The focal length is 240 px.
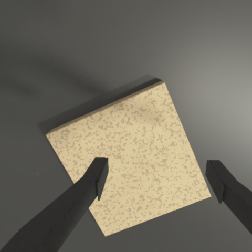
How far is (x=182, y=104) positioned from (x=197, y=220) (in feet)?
0.513

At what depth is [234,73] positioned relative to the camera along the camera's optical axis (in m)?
0.253

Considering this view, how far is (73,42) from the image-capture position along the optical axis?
254mm

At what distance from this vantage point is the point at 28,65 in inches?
10.39

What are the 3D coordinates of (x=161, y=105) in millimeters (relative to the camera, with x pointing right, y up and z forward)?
(37, 21, 245)

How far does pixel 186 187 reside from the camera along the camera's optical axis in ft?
0.886

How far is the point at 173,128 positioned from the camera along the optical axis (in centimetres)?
25.1

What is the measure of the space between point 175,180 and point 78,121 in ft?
0.409

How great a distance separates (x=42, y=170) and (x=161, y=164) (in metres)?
0.145

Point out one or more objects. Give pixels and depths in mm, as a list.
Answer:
- box (136, 158): 263 mm

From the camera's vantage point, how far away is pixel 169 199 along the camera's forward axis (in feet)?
0.904

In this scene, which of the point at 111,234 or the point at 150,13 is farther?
the point at 111,234

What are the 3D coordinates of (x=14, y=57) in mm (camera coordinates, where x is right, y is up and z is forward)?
(-118, 72, 262)

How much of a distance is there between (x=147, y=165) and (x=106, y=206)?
0.070 m

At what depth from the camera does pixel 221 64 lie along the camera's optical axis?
251 millimetres

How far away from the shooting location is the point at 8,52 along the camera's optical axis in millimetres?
261
